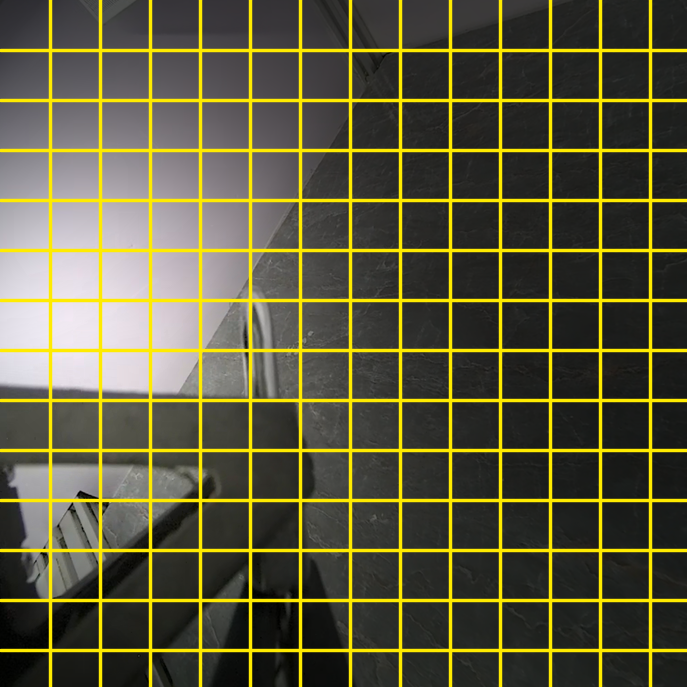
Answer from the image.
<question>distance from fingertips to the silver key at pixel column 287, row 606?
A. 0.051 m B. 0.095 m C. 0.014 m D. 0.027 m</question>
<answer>C. 0.014 m</answer>
